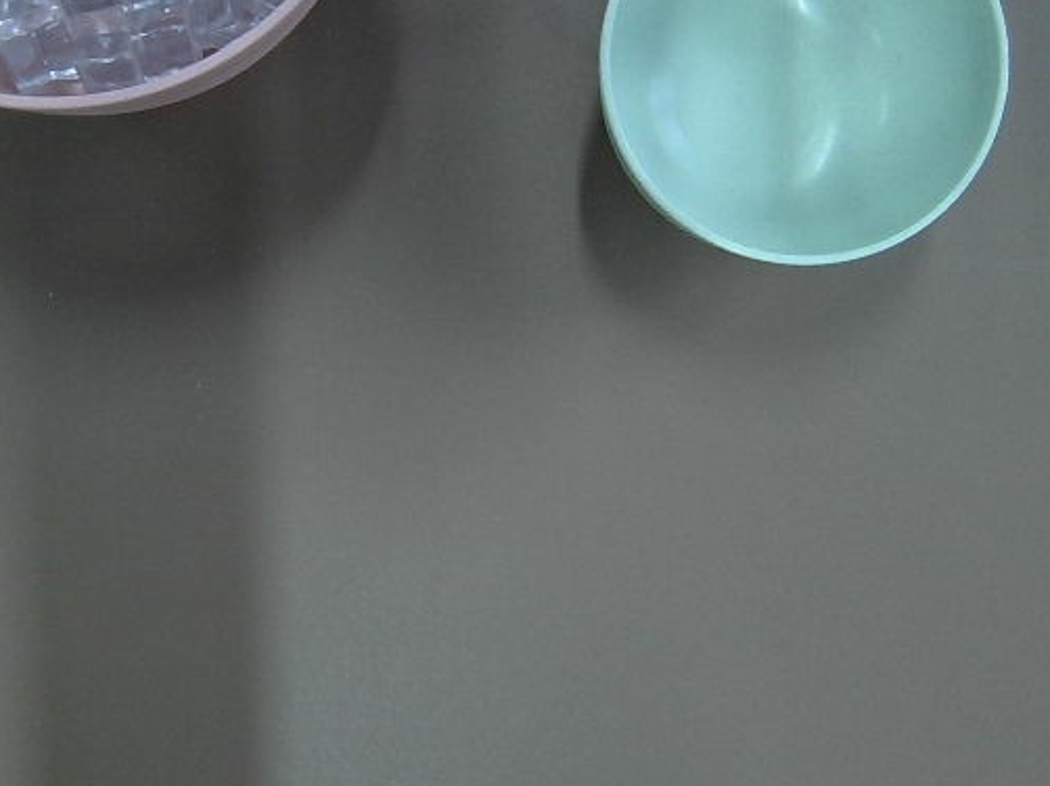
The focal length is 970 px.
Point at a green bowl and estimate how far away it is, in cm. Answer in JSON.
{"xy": [806, 40], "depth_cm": 36.3}
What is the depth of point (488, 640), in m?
0.370
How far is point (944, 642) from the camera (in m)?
0.371
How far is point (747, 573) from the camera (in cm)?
37.1
